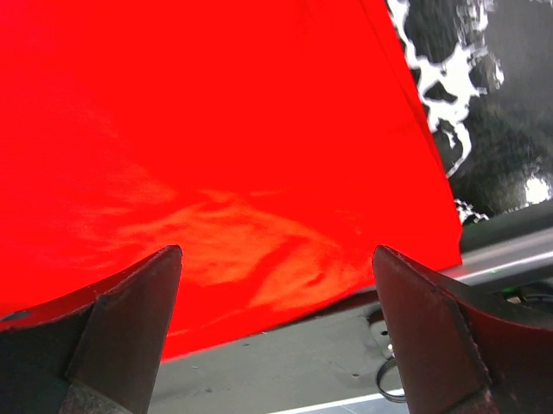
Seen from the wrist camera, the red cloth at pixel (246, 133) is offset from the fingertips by 1.7 cm left.
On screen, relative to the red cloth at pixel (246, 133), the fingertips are lower.
